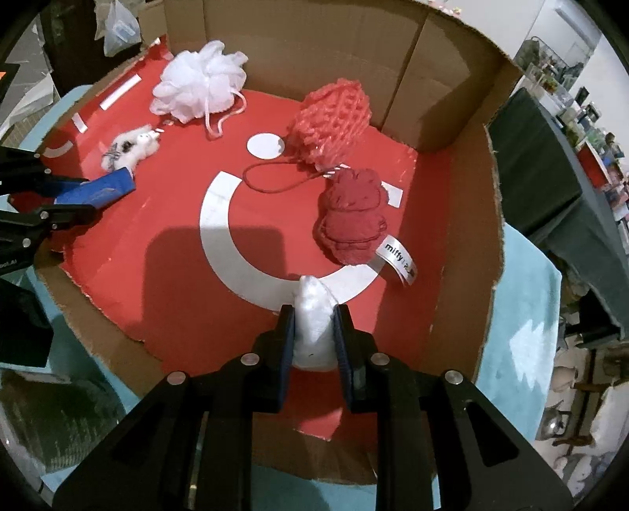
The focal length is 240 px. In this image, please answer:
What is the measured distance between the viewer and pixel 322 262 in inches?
6.03

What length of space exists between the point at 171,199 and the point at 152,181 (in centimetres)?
3.2

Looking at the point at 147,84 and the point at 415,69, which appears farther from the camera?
the point at 147,84

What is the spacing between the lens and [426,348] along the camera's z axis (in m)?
0.106

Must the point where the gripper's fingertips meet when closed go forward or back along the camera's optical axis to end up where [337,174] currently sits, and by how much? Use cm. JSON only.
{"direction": "forward", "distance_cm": 3.0}

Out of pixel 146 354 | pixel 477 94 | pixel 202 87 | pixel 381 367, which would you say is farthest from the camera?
pixel 202 87

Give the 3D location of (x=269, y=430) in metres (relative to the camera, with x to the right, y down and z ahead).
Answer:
(-0.022, 0.092, 0.099)

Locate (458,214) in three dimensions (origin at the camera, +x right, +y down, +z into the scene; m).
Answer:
(0.091, -0.023, 0.131)

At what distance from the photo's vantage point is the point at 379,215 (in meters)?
0.136

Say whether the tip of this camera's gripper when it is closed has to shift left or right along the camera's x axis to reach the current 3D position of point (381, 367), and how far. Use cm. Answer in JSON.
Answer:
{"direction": "right", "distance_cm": 2.2}

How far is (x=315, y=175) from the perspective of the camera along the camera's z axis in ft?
0.589

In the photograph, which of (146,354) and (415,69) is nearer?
(146,354)

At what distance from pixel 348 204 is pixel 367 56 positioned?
135 millimetres

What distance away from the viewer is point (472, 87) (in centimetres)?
12.6

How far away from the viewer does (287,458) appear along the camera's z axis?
0.266 feet

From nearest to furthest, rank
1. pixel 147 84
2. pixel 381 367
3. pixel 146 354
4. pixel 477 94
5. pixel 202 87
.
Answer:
pixel 381 367 < pixel 146 354 < pixel 477 94 < pixel 202 87 < pixel 147 84

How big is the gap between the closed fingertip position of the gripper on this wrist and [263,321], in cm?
2.9

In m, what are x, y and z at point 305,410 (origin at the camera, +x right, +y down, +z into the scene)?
(-0.004, 0.089, 0.113)

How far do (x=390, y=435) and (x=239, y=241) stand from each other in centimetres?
13.5

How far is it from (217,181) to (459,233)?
0.546 feet

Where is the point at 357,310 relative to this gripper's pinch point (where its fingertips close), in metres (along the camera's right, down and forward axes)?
(0.026, 0.000, 0.014)

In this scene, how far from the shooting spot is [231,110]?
198 millimetres

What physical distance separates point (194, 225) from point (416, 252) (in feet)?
0.495

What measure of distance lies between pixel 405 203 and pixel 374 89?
0.347 feet

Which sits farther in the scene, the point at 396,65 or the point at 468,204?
the point at 396,65

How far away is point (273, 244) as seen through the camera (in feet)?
0.504

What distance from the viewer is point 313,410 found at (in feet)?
0.374
